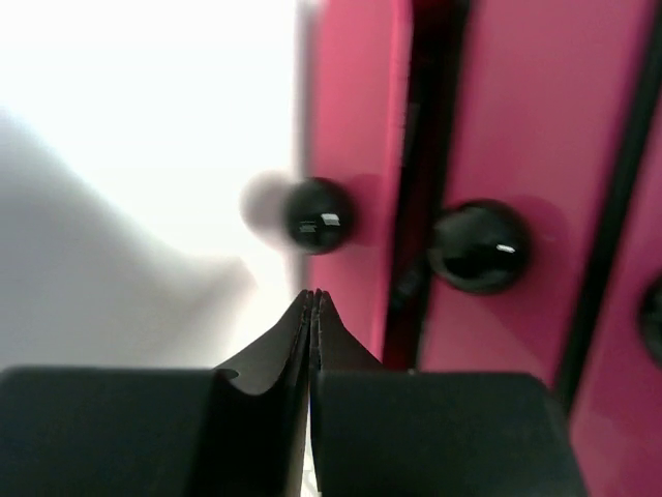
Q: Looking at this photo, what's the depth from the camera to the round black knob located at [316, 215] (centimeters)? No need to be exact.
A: 15 cm
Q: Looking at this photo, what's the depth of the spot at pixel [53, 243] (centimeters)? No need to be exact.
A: 14 cm
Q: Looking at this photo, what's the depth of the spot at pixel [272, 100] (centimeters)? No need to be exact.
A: 17 cm
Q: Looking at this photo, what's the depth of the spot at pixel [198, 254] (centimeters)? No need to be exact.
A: 17 cm
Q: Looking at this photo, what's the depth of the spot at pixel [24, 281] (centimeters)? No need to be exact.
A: 14 cm
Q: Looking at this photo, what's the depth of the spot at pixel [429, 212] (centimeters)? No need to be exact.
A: 16 cm
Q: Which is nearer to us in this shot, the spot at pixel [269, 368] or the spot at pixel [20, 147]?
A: The spot at pixel [269, 368]
